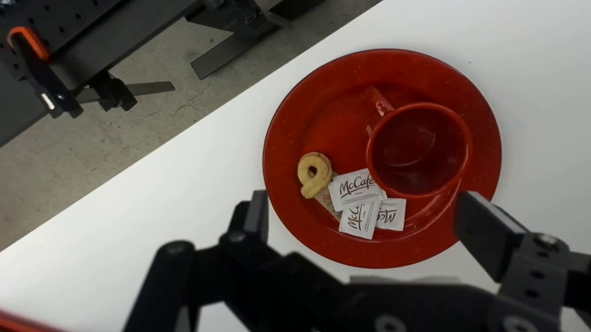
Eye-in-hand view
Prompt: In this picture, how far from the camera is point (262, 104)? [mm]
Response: 413 mm

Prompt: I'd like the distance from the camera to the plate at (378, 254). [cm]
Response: 44.3 cm

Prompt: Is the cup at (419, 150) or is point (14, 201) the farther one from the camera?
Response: point (14, 201)

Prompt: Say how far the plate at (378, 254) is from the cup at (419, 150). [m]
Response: 0.146 m

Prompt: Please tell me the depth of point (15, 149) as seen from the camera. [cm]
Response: 154.5 cm

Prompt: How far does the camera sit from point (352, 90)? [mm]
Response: 392 mm

